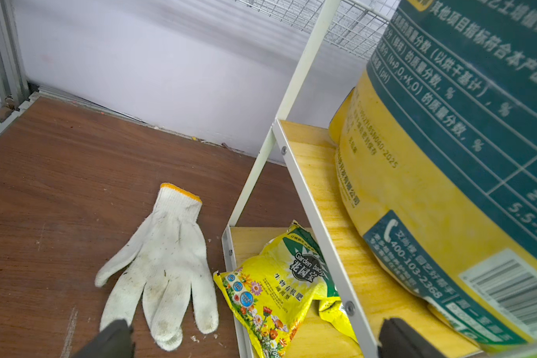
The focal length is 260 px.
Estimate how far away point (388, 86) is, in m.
0.152
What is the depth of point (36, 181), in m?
0.348
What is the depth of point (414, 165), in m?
0.137
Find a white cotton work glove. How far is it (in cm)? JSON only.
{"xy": [163, 252], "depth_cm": 32.8}
